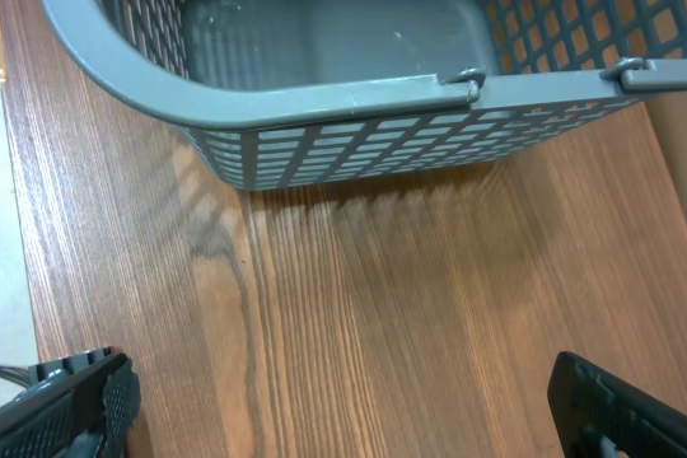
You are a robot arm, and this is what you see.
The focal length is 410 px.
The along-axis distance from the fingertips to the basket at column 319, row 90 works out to 4 inches.
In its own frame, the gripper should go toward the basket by 0 inches to the left and 2 inches up.
